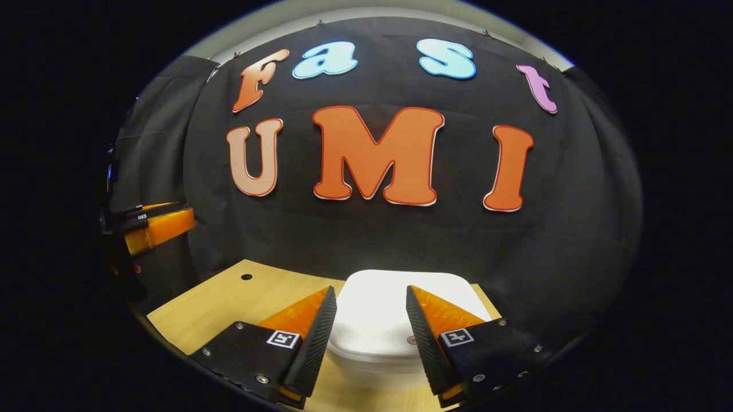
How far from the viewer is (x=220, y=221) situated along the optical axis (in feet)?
1.917

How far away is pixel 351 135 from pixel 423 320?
440mm

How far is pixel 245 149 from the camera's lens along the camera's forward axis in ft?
1.574

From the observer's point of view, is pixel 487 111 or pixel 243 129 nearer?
pixel 487 111

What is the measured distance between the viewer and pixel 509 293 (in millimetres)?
498

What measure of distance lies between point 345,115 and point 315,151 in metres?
0.132

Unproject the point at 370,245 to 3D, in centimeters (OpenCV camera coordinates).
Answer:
(0.8, 11.3, 52.4)

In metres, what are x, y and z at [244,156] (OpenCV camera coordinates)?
(-0.412, -0.207, 0.488)

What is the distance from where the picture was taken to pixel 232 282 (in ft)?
1.718

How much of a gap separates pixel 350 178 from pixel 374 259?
28.3cm

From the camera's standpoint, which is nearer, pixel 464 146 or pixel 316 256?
pixel 464 146

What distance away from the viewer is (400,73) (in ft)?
1.124

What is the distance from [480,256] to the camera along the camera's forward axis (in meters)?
0.505

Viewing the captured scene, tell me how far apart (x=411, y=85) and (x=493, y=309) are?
2.699ft

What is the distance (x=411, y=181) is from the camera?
1.434 ft

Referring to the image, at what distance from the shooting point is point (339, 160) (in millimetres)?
445

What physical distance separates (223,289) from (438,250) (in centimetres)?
78.4

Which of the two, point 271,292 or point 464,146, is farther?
point 271,292

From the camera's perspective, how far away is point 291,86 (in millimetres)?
392

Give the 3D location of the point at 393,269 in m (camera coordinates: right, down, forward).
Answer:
(0.081, 0.208, 0.548)

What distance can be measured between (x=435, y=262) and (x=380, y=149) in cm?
41.0
